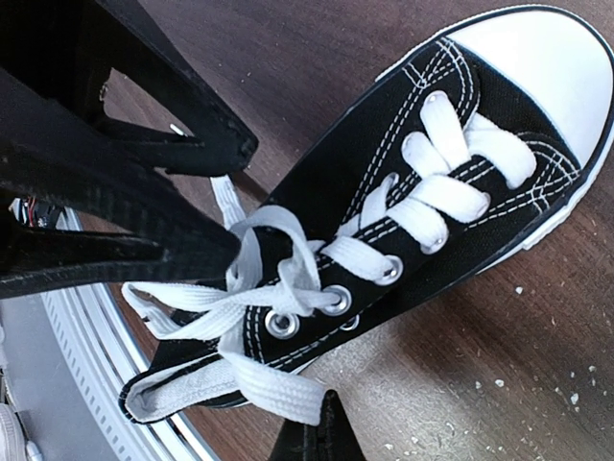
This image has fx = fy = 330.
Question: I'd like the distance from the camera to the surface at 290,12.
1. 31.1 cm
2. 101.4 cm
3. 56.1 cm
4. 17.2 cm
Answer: 4

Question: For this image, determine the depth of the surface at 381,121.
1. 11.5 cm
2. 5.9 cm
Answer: 1

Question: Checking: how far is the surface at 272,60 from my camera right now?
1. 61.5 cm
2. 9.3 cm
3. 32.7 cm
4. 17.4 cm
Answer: 4

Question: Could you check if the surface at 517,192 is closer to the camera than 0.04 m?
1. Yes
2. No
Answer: 2

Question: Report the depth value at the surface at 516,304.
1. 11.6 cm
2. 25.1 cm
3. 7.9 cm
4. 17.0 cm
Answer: 1

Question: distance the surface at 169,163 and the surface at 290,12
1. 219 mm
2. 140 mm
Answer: 2

